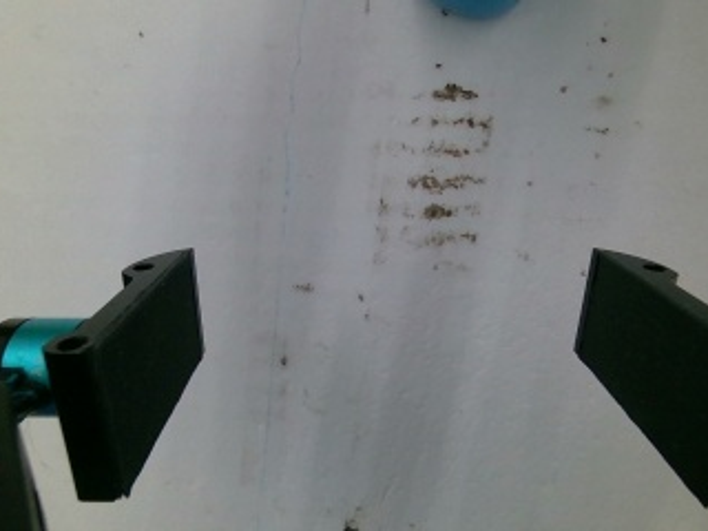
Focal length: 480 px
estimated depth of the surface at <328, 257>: 191 mm
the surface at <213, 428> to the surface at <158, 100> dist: 138 mm
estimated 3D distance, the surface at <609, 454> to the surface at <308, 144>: 168 mm
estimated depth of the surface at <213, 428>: 203 mm
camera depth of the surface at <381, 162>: 186 mm
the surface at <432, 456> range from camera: 193 mm
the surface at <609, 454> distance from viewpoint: 186 mm
